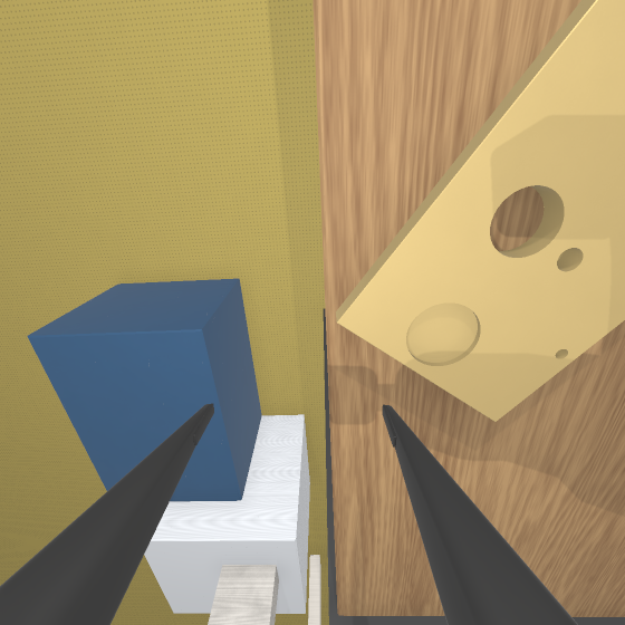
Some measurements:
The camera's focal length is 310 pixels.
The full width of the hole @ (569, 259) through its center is 0.013 m.
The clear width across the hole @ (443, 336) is 0.042 m.
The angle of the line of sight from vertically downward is 25°.
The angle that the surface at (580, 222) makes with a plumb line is 90°.
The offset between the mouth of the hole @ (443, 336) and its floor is 0.004 m.
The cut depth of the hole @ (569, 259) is 0.014 m.
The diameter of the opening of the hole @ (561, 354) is 0.007 m.
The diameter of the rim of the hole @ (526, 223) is 0.035 m.
